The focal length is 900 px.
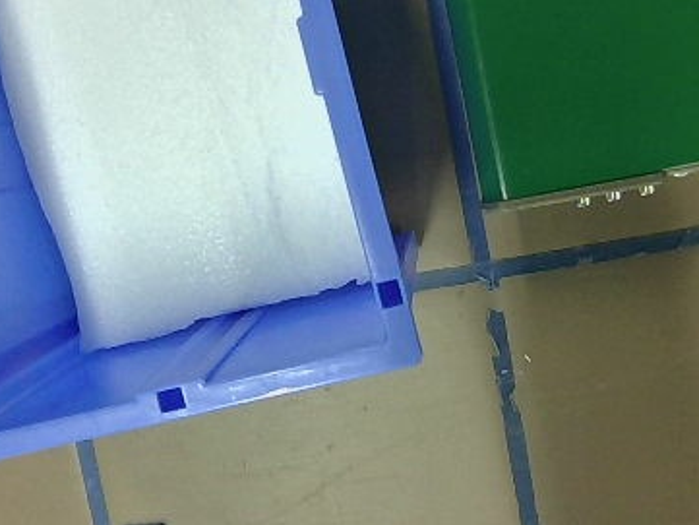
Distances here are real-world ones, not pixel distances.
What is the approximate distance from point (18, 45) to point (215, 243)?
0.14 metres

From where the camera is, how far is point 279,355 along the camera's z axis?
372mm

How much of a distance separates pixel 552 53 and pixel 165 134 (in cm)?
19.2

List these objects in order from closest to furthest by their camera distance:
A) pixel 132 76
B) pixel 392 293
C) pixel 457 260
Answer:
pixel 392 293
pixel 132 76
pixel 457 260

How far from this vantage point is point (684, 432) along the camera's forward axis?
1.580 ft

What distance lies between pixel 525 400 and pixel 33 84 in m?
0.30

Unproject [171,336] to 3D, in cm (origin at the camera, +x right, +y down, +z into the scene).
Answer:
(-9.0, 3.7, 45.8)

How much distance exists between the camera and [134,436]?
0.51 metres

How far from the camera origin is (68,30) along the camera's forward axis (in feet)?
1.46

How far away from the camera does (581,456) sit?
1.605ft

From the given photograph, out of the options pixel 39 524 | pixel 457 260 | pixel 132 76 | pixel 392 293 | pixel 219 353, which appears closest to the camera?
pixel 392 293

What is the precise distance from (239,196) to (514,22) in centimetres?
15.8

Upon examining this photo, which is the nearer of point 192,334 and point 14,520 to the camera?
point 192,334

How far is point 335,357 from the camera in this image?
0.35 metres

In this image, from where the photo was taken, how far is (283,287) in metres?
0.45

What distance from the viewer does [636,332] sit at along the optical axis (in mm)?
475

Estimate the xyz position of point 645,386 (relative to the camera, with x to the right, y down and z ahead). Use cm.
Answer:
(15.8, 6.6, 47.9)

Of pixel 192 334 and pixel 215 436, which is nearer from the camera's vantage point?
pixel 192 334

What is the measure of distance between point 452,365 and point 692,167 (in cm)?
16.8

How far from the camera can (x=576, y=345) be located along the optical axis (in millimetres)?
479

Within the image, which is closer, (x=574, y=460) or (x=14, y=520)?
(x=574, y=460)

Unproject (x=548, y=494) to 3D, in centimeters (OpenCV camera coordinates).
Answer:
(10.9, 12.6, 49.4)

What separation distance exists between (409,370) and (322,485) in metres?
0.08
